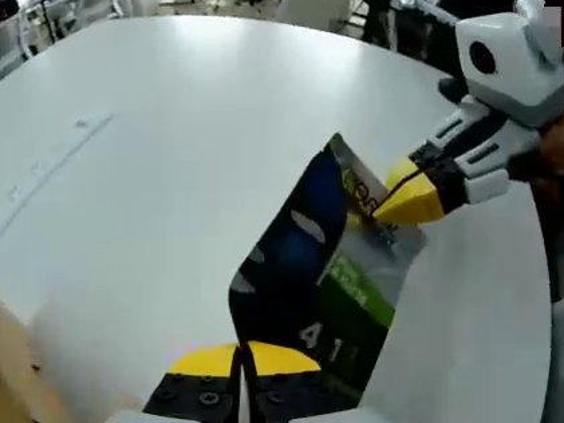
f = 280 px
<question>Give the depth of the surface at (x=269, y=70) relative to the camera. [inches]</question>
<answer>The z-distance from the camera to the surface at (x=269, y=70) is 15.0 inches.</answer>
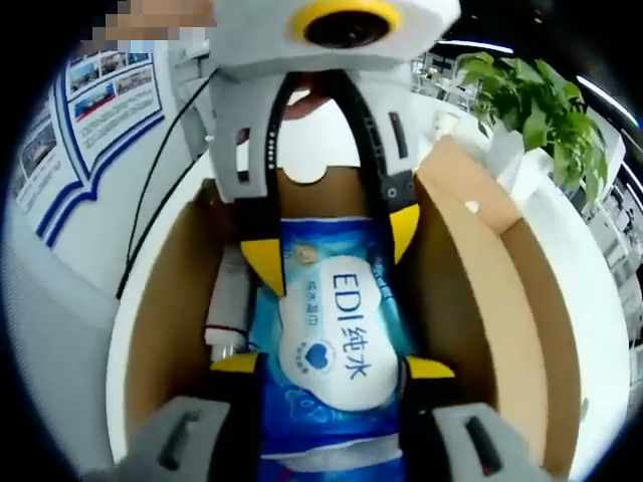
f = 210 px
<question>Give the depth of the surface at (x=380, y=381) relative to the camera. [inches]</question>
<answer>The z-distance from the camera to the surface at (x=380, y=381) is 4.2 inches.</answer>
